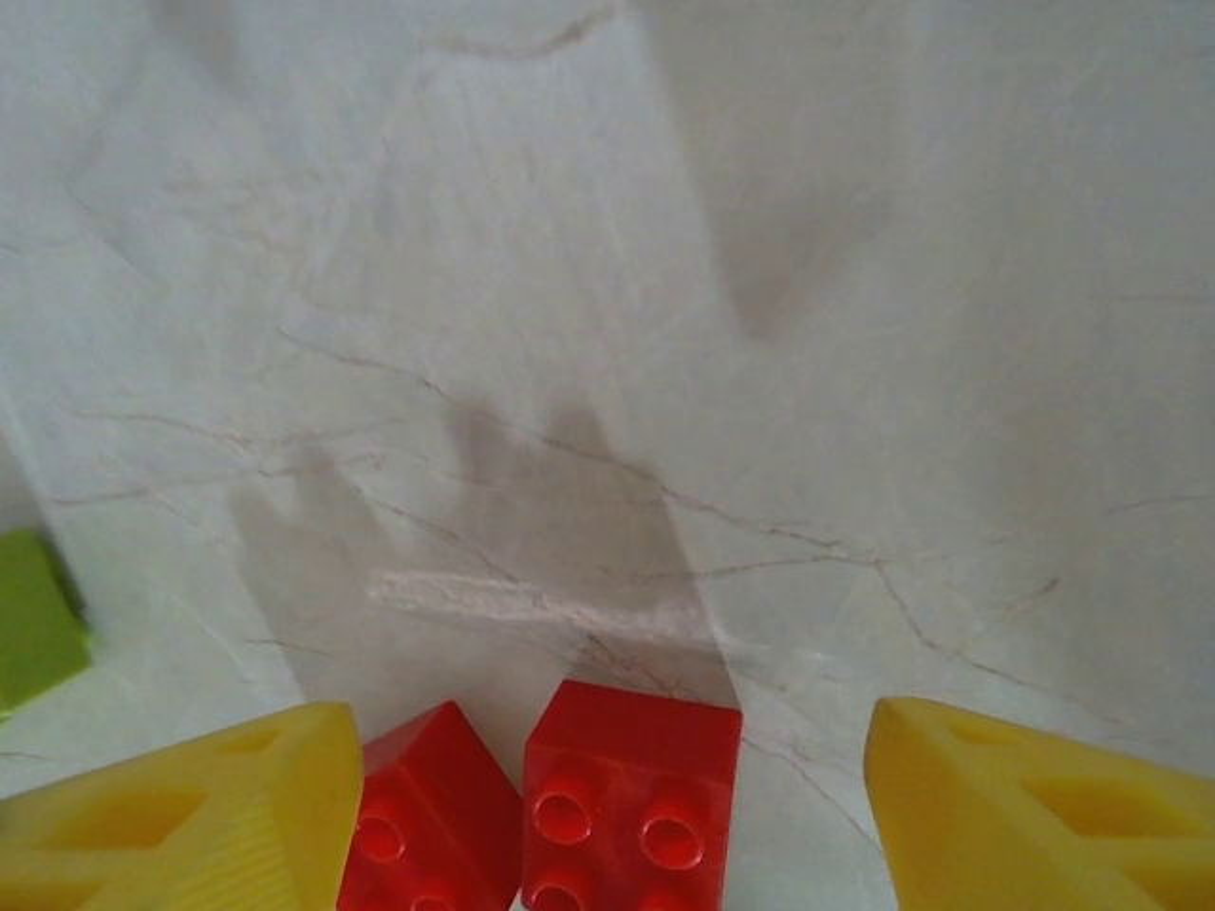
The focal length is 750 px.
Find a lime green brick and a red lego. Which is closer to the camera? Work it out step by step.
Lime green brick: pixel (44, 640), depth ≈ 14.4 cm
Red lego: pixel (627, 769), depth ≈ 10.8 cm
Comparison: 10.8 < 14.4
Closer: red lego
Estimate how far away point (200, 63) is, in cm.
12.1
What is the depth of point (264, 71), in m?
0.119
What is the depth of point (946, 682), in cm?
11.3
